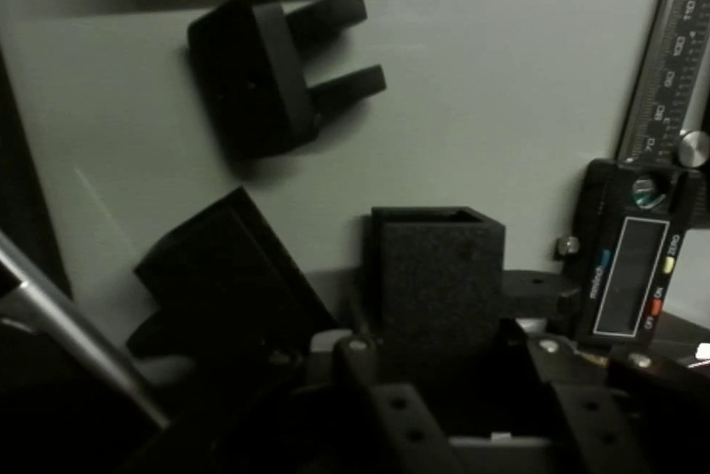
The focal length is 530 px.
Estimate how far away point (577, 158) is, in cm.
17.2
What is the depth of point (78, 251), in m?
0.175
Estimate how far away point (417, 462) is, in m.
0.081
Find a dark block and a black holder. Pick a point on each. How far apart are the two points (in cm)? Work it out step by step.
Dark block: pixel (438, 245), depth ≈ 14.2 cm
Black holder: pixel (249, 42), depth ≈ 13.5 cm
Gap across the image ≈ 7.2 cm
Depth gap = 14.2 - 13.5 = 0.7 cm
Total distance = sqrt(gap across the image^2 + depth gap^2) = sqrt(7.2^2 + 0.7^2) = 7.2 cm
